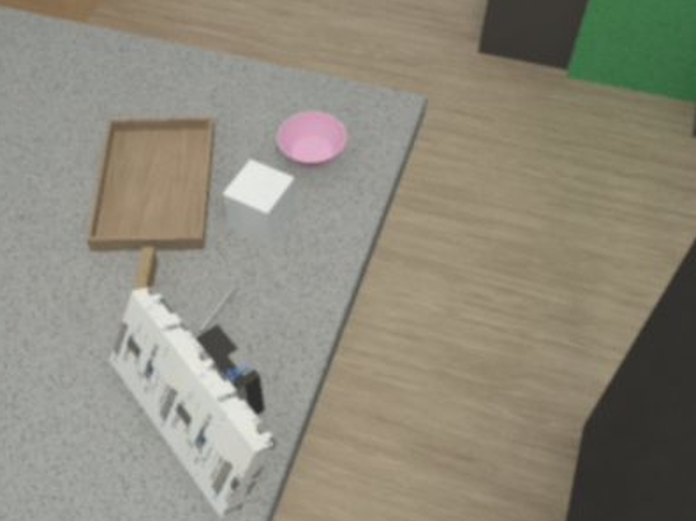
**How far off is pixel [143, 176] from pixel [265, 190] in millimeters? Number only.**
152

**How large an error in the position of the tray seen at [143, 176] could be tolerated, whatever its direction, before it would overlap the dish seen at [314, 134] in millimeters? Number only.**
70

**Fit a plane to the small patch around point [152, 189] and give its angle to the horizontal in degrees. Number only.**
0

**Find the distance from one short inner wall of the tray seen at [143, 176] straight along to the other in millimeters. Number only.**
156

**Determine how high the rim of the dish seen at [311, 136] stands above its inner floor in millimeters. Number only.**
22

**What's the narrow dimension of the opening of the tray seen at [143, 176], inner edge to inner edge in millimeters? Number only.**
106

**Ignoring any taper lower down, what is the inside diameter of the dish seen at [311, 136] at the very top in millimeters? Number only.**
68

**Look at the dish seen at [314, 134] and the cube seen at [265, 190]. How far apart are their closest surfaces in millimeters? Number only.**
41

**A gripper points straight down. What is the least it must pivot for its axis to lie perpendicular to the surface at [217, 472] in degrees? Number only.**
61

